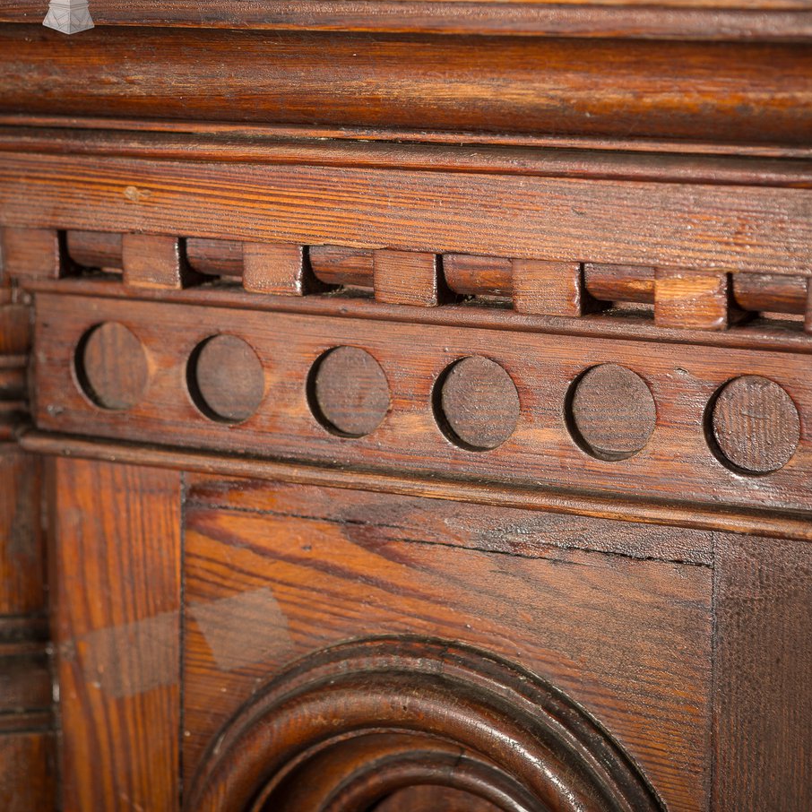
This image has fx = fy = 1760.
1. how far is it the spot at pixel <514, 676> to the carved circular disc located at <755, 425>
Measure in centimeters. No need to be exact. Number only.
15
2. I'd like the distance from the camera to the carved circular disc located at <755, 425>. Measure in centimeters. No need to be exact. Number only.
70
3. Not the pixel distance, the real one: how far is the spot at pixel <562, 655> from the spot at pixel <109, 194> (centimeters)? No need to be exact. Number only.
28
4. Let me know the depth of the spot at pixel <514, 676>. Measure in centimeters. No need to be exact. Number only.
74
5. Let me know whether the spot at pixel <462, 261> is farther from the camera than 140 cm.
nope
